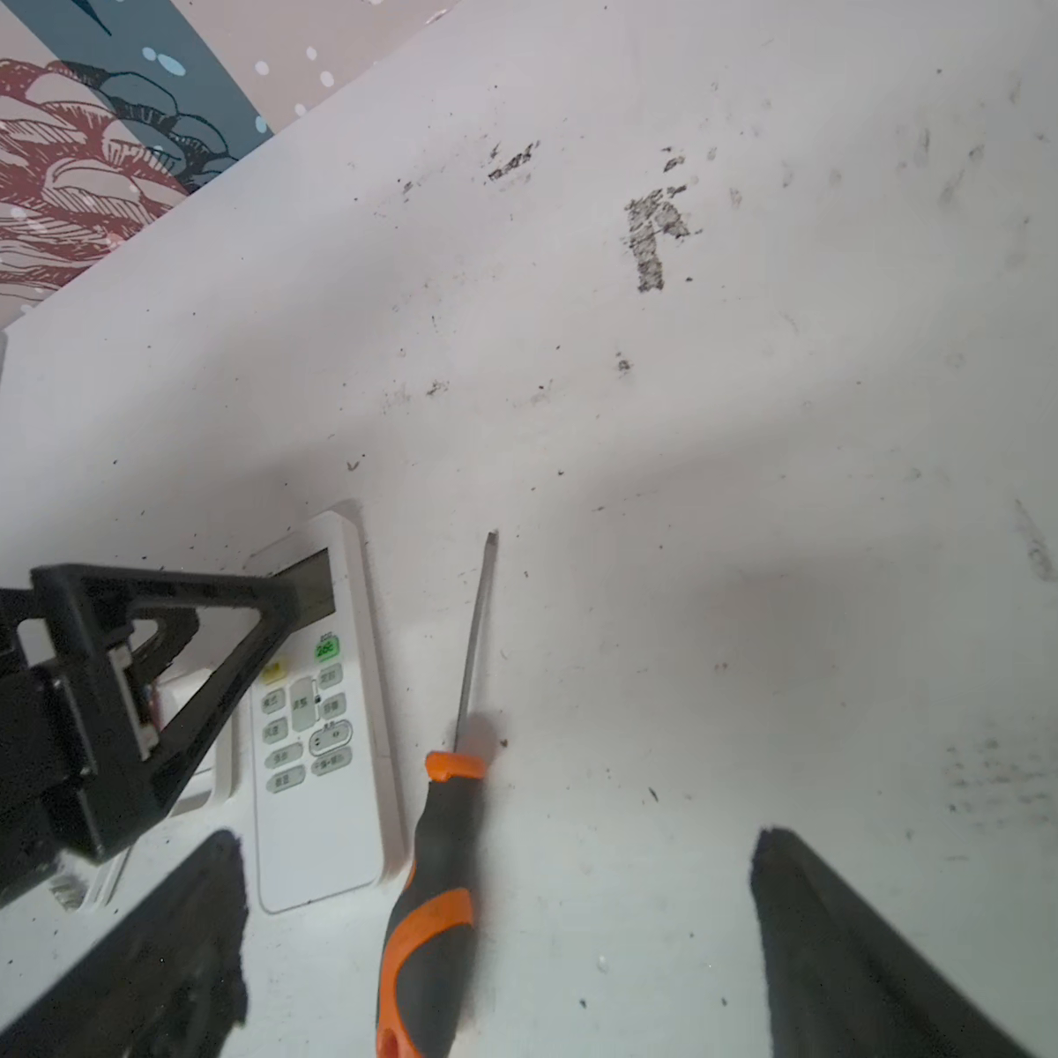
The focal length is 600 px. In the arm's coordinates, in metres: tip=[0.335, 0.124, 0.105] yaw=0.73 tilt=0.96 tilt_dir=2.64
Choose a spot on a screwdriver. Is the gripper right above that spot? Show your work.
Screwdriver: pixel (432, 923)
Where the gripper would land: (639, 831)
Offset right in the picture ≈ -0.056 m
Offset up in the picture ≈ -0.022 m
Picture right, in the arm's axes = (cos(yaw), sin(yaw)) = (cos(0.73), sin(0.73)) = (0.745, 0.667)
Picture up, in the arm's axes = (-sin(yaw), cos(yaw)) = (-0.667, 0.745)
Move = offset right * picture right + offset up * picture up = -0.056 * (0.745, 0.667) + (-0.022) * (-0.667, 0.745) = (-0.027, -0.054) m
Target = tip + move = (0.335, 0.124) + (-0.027, -0.054) = (0.308, 0.070) m
Distance to move = sqrt((-0.027)^2 + (-0.054)^2) = 0.060 m
Lined up (within 0.02 m)? 0.060 >= 0.02, so no
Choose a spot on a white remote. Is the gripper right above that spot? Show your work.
White remote: pixel (326, 809)
Where the gripper would land: (639, 831)
Offset right in the picture ≈ -0.102 m
Offset up in the picture ≈ 0.006 m
Picture right, in the arm's axes = (cos(yaw), sin(yaw)) = (cos(0.73), sin(0.73)) = (0.745, 0.667)
Picture up, in the arm's axes = (-sin(yaw), cos(yaw)) = (-0.667, 0.745)
Move = offset right * picture right + offset up * picture up = -0.102 * (0.745, 0.667) + 0.006 * (-0.667, 0.745) = (-0.080, -0.064) m
Target = tip + move = (0.335, 0.124) + (-0.080, -0.064) = (0.255, 0.060) m
Distance to move = sqrt((-0.080)^2 + (-0.064)^2) = 0.102 m
Lined up (within 0.02 m)? 0.102 >= 0.02, so no
